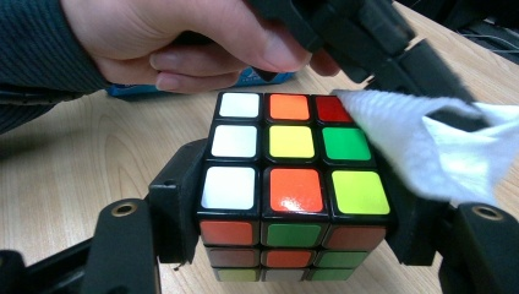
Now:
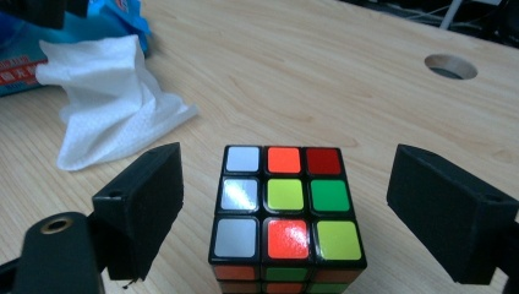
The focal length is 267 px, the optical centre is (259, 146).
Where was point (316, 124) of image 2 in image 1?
hidden
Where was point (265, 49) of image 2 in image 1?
hidden
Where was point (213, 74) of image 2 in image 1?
hidden
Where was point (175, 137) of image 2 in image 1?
hidden
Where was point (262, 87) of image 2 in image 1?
hidden
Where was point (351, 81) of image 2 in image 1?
hidden
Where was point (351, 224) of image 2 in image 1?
on the gripper
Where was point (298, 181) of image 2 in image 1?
moved
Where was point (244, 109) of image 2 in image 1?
hidden
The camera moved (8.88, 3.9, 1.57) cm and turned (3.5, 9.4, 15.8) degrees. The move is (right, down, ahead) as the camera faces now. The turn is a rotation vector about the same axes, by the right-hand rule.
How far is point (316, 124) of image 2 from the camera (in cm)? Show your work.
In image 1: hidden, so can't triangulate
Estimated depth ≈ 21.8 cm
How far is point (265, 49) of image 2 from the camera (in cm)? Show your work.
In image 1: hidden, so can't triangulate
Estimated depth ≈ 30.1 cm
